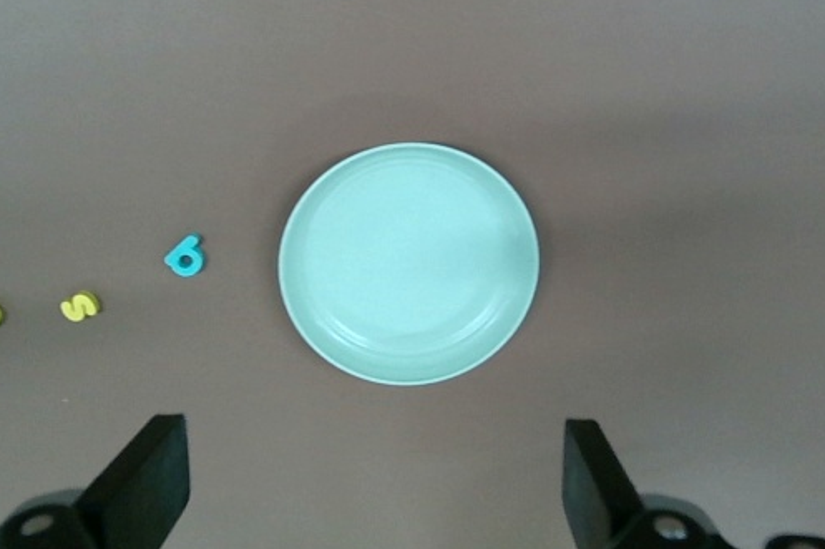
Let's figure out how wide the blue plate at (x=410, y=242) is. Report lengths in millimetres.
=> 198 mm.
